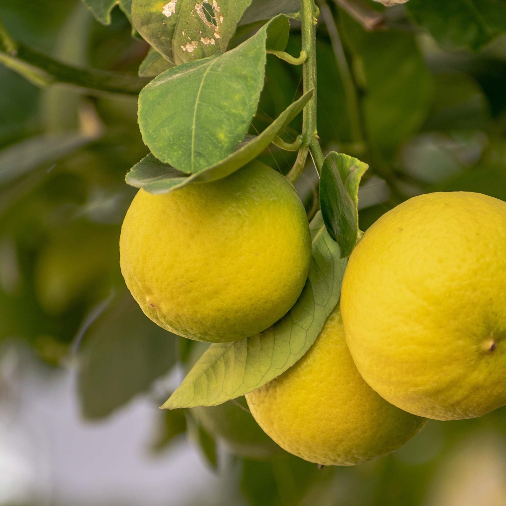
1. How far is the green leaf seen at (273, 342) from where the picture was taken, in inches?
14.1
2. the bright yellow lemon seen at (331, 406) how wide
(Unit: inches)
2.3
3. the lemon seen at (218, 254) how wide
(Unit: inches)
2.6
